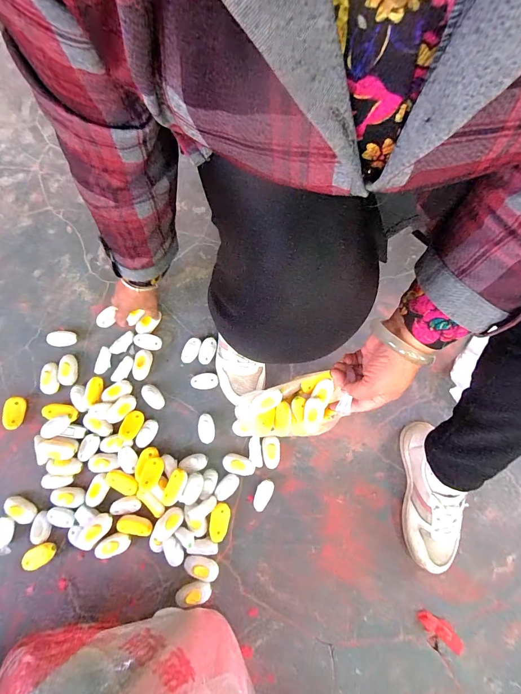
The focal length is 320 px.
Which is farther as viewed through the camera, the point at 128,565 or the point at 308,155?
the point at 128,565

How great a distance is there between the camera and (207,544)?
0.56 meters

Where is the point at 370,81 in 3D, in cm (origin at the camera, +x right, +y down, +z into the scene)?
(5.4, -13.0, 15.7)

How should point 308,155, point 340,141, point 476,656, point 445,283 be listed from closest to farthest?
point 340,141
point 308,155
point 445,283
point 476,656

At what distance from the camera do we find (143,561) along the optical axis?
575 mm

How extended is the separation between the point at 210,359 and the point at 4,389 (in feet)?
1.37

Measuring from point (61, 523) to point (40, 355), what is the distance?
1.047ft

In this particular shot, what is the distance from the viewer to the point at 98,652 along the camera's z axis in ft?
1.42

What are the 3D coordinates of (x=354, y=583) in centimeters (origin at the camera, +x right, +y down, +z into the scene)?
(16.6, 41.6, 56.2)

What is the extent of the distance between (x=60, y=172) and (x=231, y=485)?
788 mm

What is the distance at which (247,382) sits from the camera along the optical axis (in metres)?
0.60

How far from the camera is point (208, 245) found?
698mm

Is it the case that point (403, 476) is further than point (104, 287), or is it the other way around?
point (104, 287)

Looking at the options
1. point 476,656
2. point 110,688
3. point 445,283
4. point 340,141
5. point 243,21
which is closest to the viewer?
point 243,21

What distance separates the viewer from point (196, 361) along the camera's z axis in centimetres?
64.0

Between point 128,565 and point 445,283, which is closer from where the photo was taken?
point 445,283

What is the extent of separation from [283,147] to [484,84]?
0.10m

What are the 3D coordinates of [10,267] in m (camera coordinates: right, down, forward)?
(-0.541, -0.173, 0.693)

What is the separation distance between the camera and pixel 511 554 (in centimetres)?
56.6

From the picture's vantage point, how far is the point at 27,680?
0.40 metres

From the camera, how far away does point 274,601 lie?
22.04 inches

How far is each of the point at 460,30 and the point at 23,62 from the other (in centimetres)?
26.4

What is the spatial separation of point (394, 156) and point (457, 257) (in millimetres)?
163
